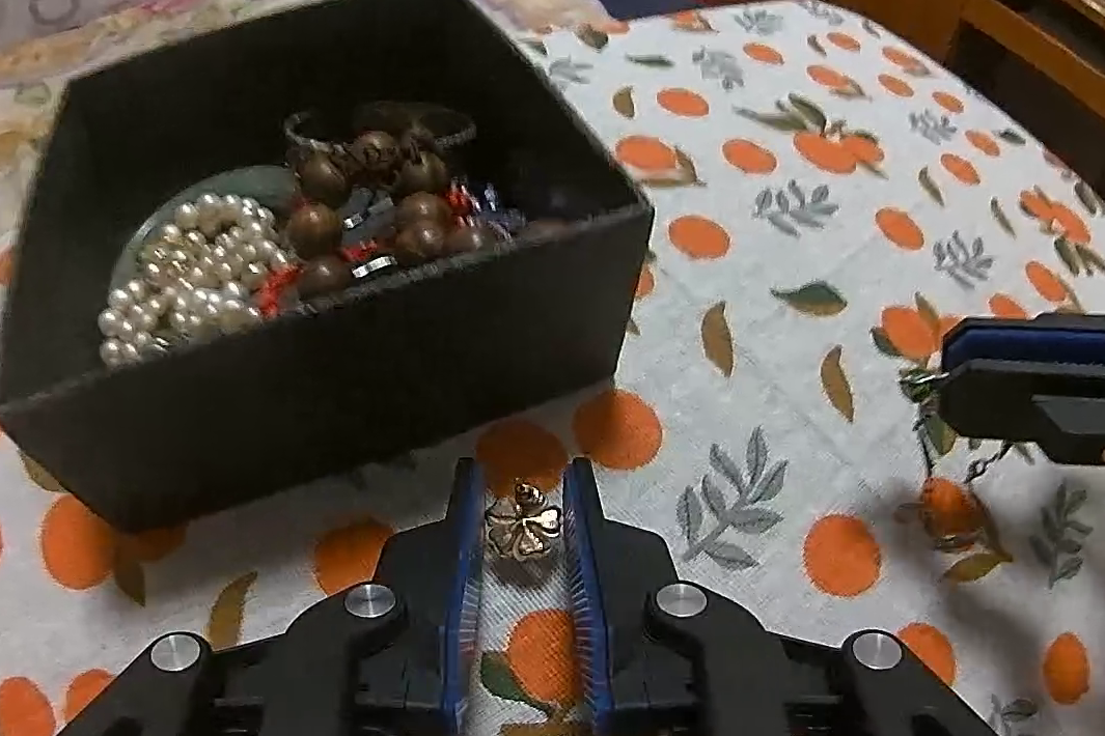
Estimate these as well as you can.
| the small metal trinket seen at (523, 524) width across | 0.6 in |
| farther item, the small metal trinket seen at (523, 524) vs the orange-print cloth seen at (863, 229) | The orange-print cloth |
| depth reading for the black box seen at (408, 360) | 4.6 in |
